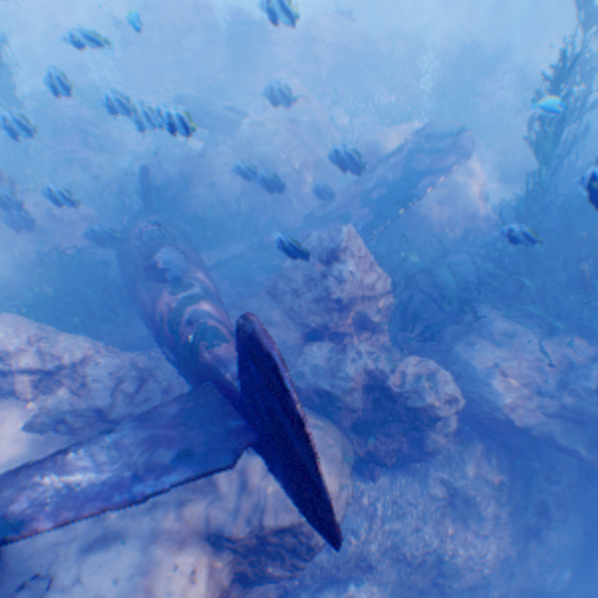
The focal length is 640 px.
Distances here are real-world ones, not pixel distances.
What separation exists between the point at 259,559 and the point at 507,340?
5.91 meters

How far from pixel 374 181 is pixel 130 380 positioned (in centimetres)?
664

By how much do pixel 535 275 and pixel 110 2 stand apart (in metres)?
26.3

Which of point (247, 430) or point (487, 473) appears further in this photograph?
point (487, 473)

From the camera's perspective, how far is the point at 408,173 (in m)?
12.6

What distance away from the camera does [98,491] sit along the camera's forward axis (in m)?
5.37

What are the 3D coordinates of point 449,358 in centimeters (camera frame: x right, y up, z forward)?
(261, -103, 1051)

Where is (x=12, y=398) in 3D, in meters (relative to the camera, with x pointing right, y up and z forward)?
(-3.70, -1.35, 8.80)

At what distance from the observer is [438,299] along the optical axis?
11917 mm

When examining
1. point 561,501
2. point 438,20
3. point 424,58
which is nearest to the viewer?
point 561,501

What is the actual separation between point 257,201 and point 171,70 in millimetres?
10745

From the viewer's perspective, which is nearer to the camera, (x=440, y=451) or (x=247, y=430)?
(x=247, y=430)

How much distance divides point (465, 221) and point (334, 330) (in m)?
6.12

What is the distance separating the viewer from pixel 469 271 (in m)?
12.9

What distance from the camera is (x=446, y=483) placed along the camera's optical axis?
984 centimetres

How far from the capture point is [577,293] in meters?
11.4

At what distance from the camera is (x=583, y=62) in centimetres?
1364

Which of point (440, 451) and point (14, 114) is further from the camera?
point (14, 114)

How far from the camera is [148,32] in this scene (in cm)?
2407

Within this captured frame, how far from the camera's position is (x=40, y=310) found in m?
11.4

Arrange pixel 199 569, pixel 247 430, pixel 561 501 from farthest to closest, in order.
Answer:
1. pixel 561 501
2. pixel 199 569
3. pixel 247 430

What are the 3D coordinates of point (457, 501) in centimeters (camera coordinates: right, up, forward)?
(262, -331, 989)

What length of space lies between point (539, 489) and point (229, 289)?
21.7 ft
